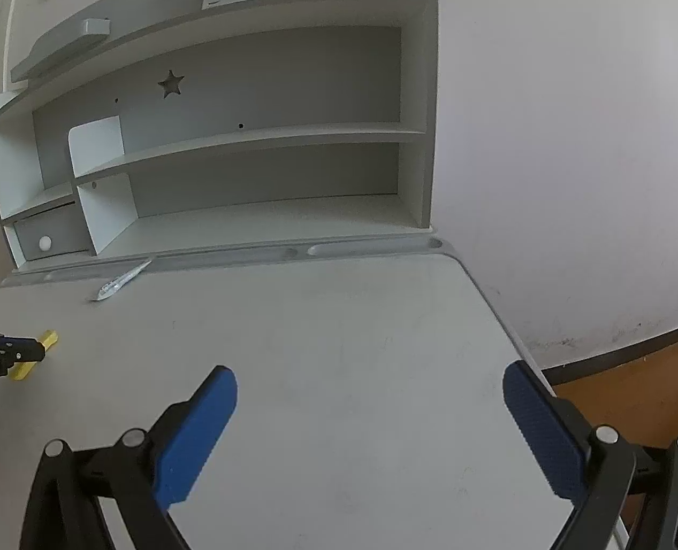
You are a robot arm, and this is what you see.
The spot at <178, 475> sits 6.8 centimetres from the camera.
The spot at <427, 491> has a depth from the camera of 14.1 centimetres.
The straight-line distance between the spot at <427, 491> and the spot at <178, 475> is 12.9 centimetres.
